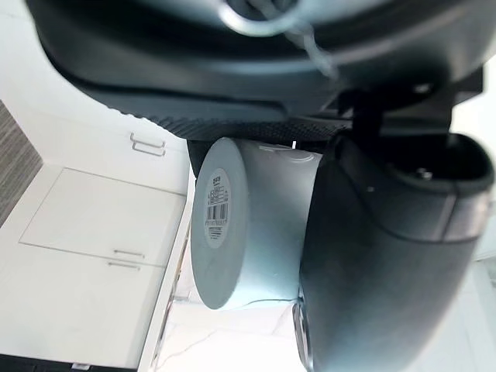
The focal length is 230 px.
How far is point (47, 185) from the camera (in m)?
1.158
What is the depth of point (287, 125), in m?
0.076
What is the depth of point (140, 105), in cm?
5.7
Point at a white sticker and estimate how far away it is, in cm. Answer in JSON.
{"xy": [218, 232], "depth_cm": 8.5}
